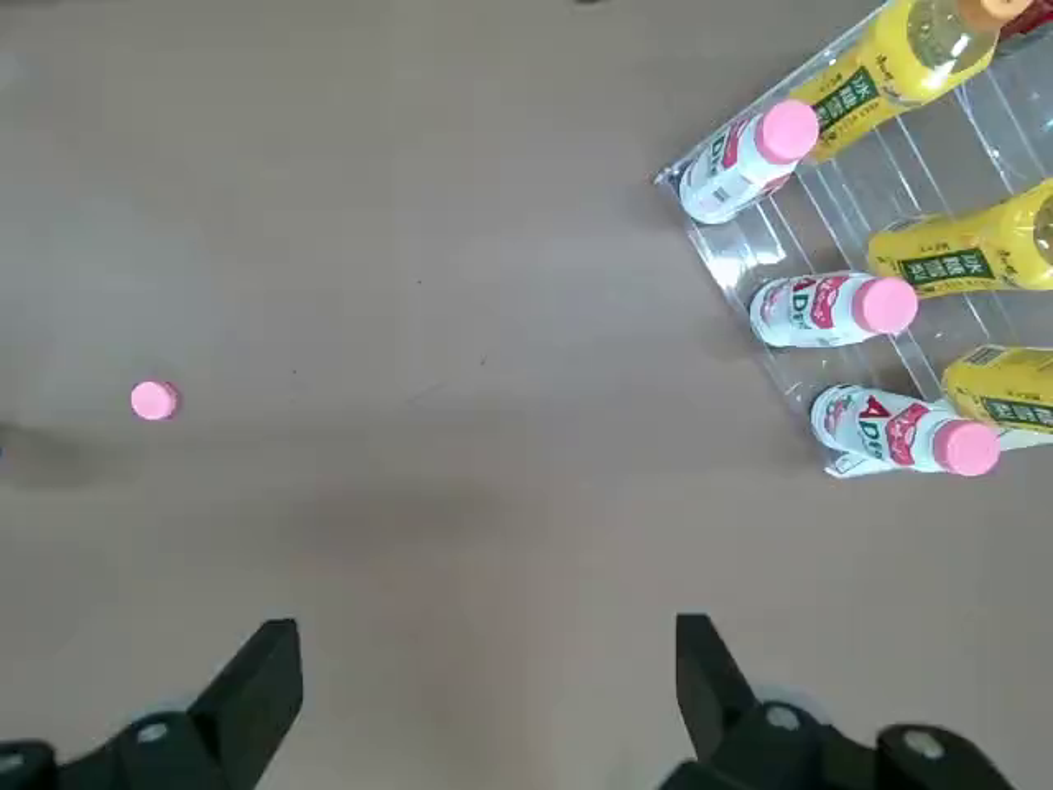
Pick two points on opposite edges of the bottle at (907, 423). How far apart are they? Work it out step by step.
True size ≈ 5.4 cm
Edges: (896, 464), (914, 399)
Apparent size = √((914 − 896)² + (464 − 399)²) = 67 px
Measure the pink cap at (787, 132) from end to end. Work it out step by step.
True size ≈ 4.0 cm
Edges: (787, 101), (787, 163)
Apparent size = 163 − 101 = 62 px
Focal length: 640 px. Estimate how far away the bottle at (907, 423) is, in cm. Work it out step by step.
Depth = focal length × true size / apparent size = 640 × 5.4 / 67 = 51.6 cm
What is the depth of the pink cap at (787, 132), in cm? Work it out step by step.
Depth = focal length × true size / apparent size = 640 × 4.0 / 62 = 41.3 cm
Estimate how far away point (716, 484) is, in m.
0.65
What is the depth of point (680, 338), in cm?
63.5
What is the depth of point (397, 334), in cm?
63.6
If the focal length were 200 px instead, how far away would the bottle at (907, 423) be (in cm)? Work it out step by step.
Depth = focal length × true size / apparent size = 200 × 5.4 / 67 = 16.1 cm
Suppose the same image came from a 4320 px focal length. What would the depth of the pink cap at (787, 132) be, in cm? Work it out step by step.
Depth = focal length × true size / apparent size = 4320 × 4.0 / 62 = 278.7 cm
